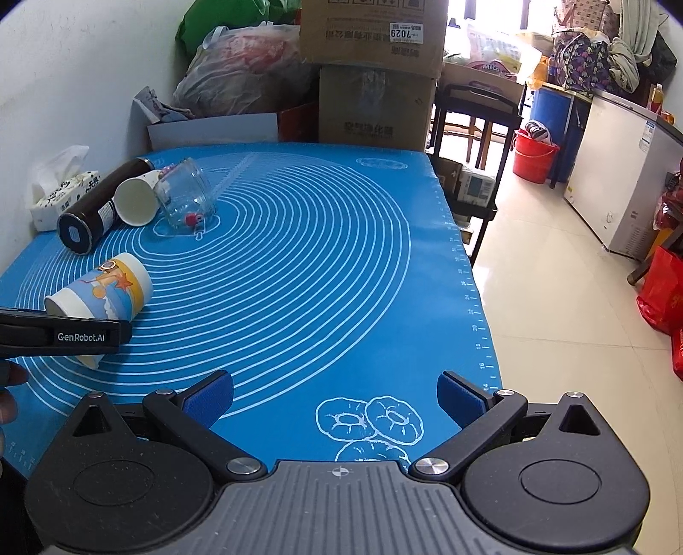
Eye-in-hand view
Could you estimate how far pixel (547, 115) is from the camera? Answer in a sentence.
=> By my estimate, pixel (547, 115) is 165.5 cm from the camera.
Could you estimate how far pixel (394, 343) is from the camera? Answer in a sentence.
=> By my estimate, pixel (394, 343) is 24.3 cm from the camera.
Could you estimate how far pixel (324, 103) is from the camera? Answer in a sentence.
=> By my estimate, pixel (324, 103) is 60.5 cm from the camera.
